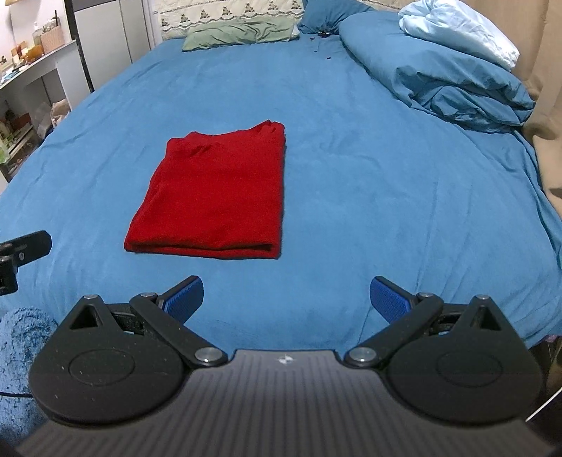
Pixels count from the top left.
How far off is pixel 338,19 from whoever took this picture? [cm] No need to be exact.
Approx. 129 cm.

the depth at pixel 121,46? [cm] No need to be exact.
Approx. 124 cm.

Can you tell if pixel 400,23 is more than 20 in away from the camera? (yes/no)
Yes.

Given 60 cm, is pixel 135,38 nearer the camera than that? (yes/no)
No.

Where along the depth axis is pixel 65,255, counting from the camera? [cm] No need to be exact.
Approx. 37 cm.

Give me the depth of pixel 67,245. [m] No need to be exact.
Approx. 0.39 m.

